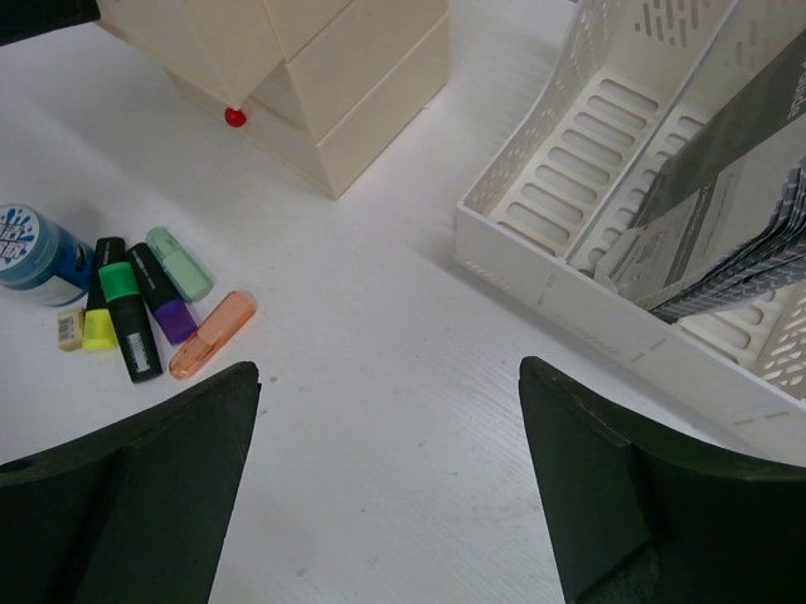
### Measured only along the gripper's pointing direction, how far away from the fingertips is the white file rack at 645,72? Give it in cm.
37.3 centimetres

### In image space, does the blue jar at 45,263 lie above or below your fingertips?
above

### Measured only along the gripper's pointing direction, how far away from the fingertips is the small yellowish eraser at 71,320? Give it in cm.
18.0 centimetres

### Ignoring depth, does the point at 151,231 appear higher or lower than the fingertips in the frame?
higher

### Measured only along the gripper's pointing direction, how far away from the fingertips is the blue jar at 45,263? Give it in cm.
19.7 centimetres

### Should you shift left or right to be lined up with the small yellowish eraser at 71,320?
left

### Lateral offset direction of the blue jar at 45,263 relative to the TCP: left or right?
left

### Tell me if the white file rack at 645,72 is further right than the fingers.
yes

